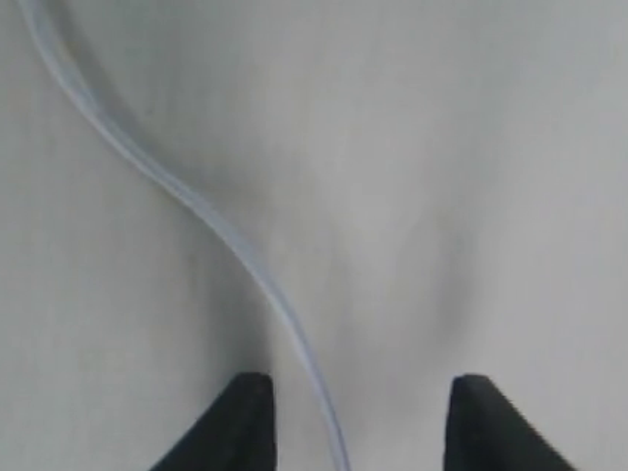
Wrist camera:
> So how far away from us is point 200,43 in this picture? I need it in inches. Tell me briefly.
The distance between the lens and point 200,43 is 4.4 inches.
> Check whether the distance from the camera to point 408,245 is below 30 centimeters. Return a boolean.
true
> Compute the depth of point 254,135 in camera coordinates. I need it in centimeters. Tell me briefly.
In camera coordinates, point 254,135 has a depth of 11.8 centimeters.
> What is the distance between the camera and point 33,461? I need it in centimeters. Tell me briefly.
The camera is separated from point 33,461 by 12.1 centimeters.
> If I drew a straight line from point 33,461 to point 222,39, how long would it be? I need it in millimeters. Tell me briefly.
Point 222,39 lies at a distance from point 33,461 of about 74 millimeters.
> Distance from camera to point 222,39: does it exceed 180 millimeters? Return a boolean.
false
